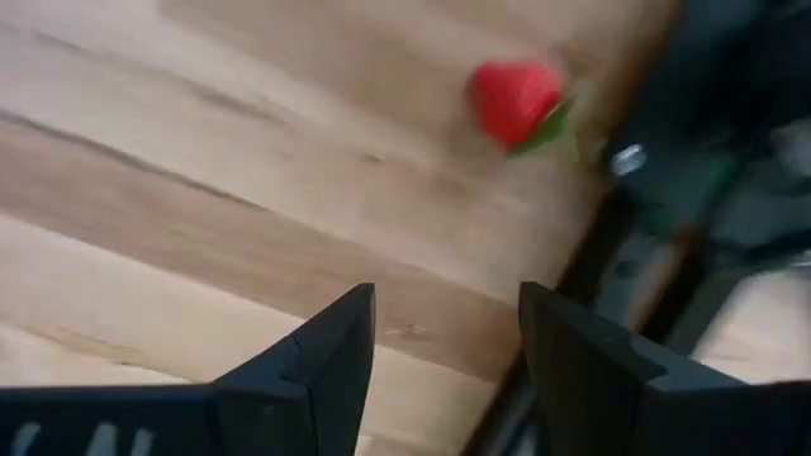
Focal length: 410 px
[request] In this camera frame, is the strawberry above or below where the gripper is pointing, i.e. should it move up or down?
[reply] up
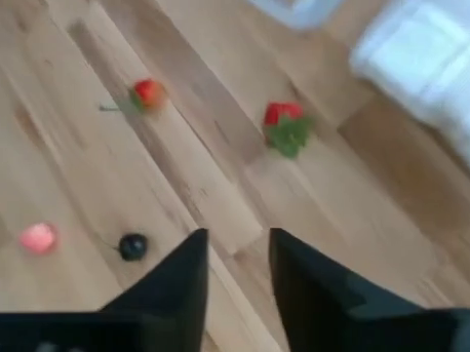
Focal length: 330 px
[request] In this camera frame, is the towel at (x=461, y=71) above or below where the gripper is pointing, i.e. should it move up or down?
[reply] up
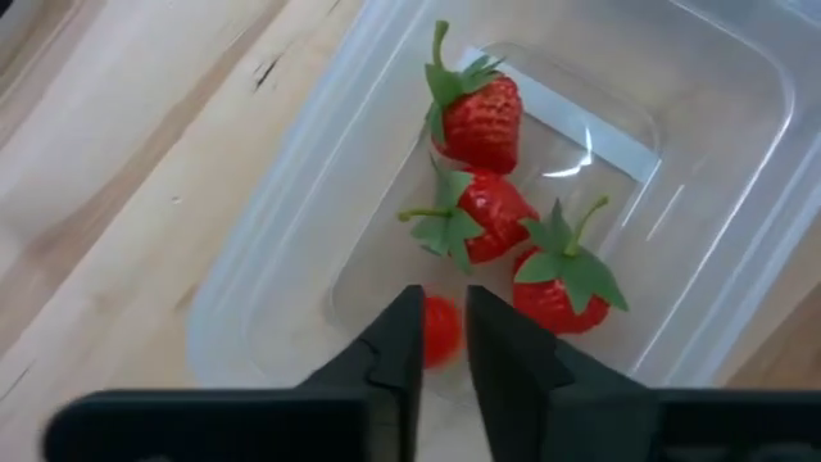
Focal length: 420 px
[request] In this camera frame, is the tupperware at (x=719, y=204) above or below where the gripper is pointing, i.e. should it move up or down?
[reply] up
